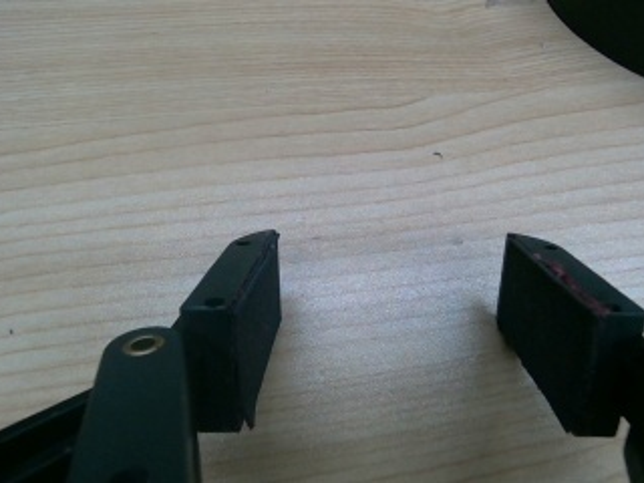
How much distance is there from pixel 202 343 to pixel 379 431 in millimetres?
48

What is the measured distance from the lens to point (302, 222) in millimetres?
123

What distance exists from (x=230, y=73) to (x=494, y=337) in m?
0.123

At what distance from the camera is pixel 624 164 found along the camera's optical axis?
129 millimetres

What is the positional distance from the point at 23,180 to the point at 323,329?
102 millimetres

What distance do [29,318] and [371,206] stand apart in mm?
93

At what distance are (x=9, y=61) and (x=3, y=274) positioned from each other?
0.091 metres

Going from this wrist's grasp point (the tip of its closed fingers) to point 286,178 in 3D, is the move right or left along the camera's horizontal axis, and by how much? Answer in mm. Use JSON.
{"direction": "left", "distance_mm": 27}

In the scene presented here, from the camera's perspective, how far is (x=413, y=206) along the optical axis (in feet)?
0.408

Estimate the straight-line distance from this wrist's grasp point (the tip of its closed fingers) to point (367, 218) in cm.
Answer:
1.8

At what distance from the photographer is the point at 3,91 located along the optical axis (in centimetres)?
15.6

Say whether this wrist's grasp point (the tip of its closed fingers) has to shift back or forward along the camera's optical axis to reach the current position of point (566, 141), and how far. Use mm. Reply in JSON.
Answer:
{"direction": "forward", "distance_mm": 21}

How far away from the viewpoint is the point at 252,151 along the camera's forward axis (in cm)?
13.7

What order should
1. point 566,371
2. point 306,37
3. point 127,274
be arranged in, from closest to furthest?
point 566,371, point 127,274, point 306,37

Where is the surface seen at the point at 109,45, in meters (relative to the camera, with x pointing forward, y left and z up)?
(0.167, 0.079, 0.073)

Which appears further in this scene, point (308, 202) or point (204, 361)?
point (308, 202)

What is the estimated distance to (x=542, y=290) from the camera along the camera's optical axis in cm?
7.6

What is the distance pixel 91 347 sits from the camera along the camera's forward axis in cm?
10.9

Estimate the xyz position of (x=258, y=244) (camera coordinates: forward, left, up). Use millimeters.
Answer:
(89, 13, -1)

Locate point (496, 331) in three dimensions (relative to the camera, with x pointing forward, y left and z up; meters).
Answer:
(0.105, -0.043, -0.022)

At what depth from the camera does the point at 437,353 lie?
10.3 cm

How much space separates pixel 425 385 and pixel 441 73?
0.108 m

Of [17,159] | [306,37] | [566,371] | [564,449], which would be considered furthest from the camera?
[306,37]

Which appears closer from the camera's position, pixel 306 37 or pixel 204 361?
pixel 204 361

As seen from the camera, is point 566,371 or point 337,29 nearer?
point 566,371

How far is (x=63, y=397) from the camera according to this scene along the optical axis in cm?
10.3

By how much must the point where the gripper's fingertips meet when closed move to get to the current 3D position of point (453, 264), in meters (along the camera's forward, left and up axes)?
(0.002, -0.019, 0.001)
